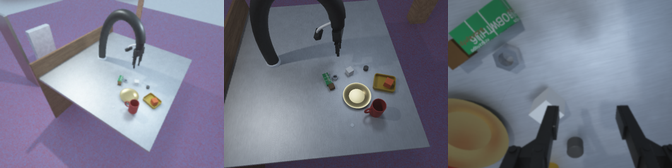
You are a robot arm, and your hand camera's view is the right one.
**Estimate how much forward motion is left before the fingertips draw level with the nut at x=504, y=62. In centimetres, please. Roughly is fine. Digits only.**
11

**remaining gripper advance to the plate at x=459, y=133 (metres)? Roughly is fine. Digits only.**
0.12

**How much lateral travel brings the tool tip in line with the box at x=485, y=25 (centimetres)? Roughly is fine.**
left 12

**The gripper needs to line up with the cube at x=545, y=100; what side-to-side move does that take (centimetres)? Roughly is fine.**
left 5

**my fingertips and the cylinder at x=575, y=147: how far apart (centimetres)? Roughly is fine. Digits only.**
19

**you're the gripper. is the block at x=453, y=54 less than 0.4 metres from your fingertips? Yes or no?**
yes

